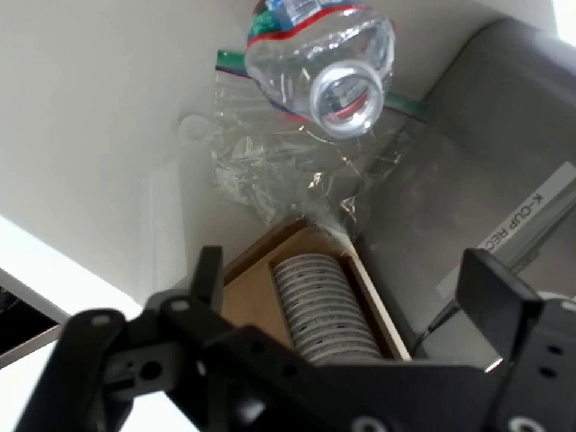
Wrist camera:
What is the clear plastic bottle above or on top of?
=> A clear zip-top plastic bag
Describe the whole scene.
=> A black robot gripper is open over a white surface that holds an empty-looking clear plastic bottle, a clear zip-top bag and an open cardboard box with a row of round, light-colored discs inside. To the right is a large gray container with a white label that begins "K-CUP REC".
Which is the more distant of pixel [269, 62] and pixel [291, 309]?
=> Pixel [291, 309]
How much further from the camera does pixel [377, 195] appear to be than the point at pixel [452, 168] in centimeters?
=> 7.7 centimeters
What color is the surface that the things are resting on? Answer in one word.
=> White
